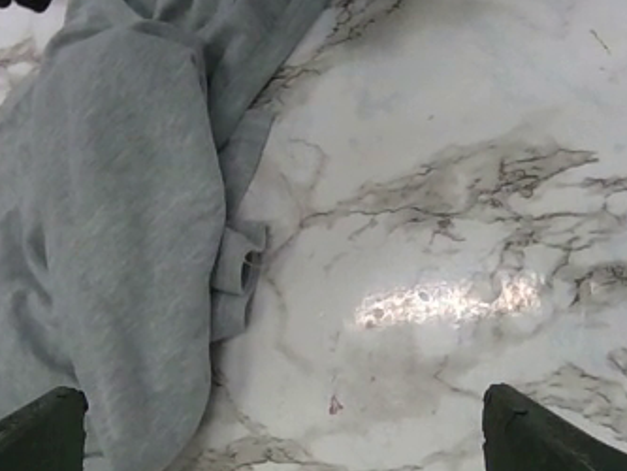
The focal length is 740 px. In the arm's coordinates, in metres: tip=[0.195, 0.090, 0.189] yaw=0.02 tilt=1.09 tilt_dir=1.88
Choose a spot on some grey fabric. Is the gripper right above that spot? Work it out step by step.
Grey fabric: pixel (123, 159)
Where the gripper would land: (506, 406)
Error right in the picture ≈ -0.159 m
Error up in the picture ≈ 0.117 m
Picture right, in the arm's axes = (cos(yaw), sin(yaw)) = (cos(0.02), sin(0.02)) = (1.000, 0.020)
Picture up, in the arm's axes = (-sin(yaw), cos(yaw)) = (-0.020, 1.000)
Move = error right * picture right + error up * picture up = -0.159 * (1.000, 0.020) + 0.117 * (-0.020, 1.000) = (-0.161, 0.114) m
New position = tip + move = (0.195, 0.090) + (-0.161, 0.114) = (0.034, 0.204) m
Length of the move = sqrt((-0.161)^2 + 0.114^2) = 0.197 m
Lined up (within 0.02 m)? 0.197 >= 0.02, so no
